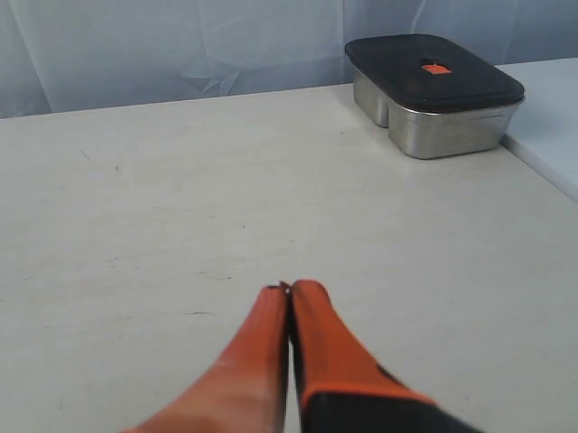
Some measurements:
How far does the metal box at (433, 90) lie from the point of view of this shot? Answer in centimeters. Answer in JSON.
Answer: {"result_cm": 50.4}
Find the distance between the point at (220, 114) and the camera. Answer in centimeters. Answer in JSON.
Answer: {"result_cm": 61.9}
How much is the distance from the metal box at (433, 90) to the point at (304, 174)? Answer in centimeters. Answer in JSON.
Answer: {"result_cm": 17.3}
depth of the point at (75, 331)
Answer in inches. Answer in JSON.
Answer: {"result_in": 12.9}
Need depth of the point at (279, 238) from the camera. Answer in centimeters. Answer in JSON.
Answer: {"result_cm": 40.7}
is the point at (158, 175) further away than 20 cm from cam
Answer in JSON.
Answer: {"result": true}
